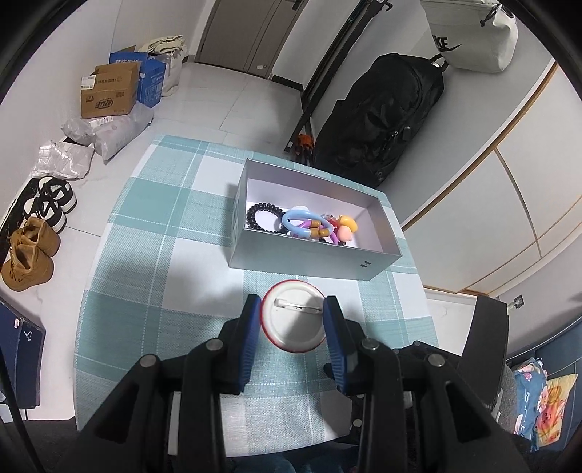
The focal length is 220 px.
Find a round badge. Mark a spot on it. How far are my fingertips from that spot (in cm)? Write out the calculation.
Where the fingertips would meet: pixel (290, 306), depth ≈ 13.1 cm
Round badge: pixel (294, 320), depth ≈ 11.8 cm
Forward = object depth - fingertip depth = 11.8 - 13.1 = -1.3 cm
Right of the fingertips ≈ 0.2 cm
Down from the fingertips ≈ 0.5 cm
Total distance = √(forward² + right² + down²) = √((-1.3)² + 0.2² + 0.5²) = 1.4 cm
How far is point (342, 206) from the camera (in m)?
0.29
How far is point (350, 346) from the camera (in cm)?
7.6
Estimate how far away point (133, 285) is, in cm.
16.1
